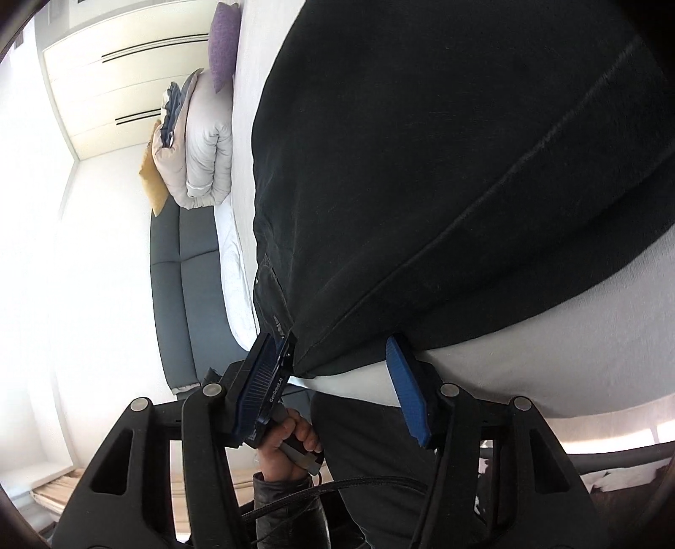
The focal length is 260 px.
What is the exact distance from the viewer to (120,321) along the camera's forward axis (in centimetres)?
139.8

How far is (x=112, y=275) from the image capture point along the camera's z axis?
1.505 m

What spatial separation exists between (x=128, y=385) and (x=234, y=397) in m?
1.950

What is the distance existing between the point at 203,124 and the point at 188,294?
113.2 centimetres

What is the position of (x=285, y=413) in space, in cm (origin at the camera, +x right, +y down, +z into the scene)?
(-8.9, 24.2, 40.5)

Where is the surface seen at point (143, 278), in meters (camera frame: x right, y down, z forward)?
(-1.424, 0.025, 1.553)

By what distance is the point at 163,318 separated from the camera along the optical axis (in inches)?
55.38

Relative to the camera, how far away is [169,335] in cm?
137.2

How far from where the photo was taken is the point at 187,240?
164.6 centimetres

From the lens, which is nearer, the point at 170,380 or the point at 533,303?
the point at 533,303

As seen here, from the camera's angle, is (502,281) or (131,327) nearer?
(502,281)

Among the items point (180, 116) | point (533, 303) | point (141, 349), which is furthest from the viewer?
point (141, 349)

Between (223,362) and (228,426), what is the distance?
1.522 meters

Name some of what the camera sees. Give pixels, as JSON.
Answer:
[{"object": "jeans", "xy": [443, 169]}]

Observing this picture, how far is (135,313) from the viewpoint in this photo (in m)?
1.446

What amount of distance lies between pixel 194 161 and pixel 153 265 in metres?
1.069

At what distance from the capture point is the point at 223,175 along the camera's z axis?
98.6 cm

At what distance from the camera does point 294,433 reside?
404 millimetres
